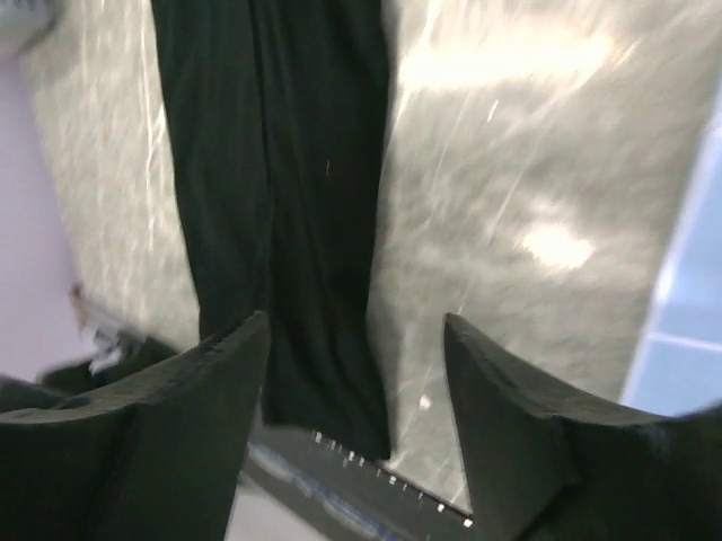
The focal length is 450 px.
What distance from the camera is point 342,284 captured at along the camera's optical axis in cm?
29.4

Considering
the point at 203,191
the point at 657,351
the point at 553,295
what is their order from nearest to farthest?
1. the point at 657,351
2. the point at 553,295
3. the point at 203,191

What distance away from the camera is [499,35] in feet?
0.643

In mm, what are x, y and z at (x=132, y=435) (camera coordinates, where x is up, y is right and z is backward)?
(-26, -37, -68)

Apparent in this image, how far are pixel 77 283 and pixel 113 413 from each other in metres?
0.824

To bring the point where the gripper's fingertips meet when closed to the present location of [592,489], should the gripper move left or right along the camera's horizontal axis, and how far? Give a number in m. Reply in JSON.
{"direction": "right", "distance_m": 0.034}

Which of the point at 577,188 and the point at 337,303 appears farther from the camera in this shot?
the point at 337,303

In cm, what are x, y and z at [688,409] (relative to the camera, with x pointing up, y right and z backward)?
(-6.0, 13.5, -18.6)

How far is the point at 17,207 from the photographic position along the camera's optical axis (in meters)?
0.667

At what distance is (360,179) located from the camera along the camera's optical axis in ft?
0.863

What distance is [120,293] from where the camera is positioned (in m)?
0.617

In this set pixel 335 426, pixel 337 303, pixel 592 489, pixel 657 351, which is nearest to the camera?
pixel 592 489

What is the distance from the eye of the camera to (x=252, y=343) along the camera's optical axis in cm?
13.2

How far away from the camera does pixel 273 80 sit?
0.287 m

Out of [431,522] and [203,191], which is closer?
[431,522]

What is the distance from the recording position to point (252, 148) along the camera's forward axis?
1.057 feet

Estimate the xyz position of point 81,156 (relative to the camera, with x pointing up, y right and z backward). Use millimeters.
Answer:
(146, -374, -569)

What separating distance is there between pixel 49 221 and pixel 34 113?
0.163 m

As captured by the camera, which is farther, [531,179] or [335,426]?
[335,426]

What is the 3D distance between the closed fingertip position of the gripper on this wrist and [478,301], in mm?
112

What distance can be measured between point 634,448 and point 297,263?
0.288m

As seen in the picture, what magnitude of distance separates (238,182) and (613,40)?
0.263 meters

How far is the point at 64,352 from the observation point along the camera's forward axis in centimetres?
76.3

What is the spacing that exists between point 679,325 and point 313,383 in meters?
0.237

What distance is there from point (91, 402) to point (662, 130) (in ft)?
0.652

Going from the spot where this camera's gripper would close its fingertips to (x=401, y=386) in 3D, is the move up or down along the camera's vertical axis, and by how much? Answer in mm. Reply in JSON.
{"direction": "down", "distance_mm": 61}

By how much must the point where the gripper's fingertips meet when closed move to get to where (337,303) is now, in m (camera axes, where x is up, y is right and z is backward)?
(-0.005, -0.016, -0.151)
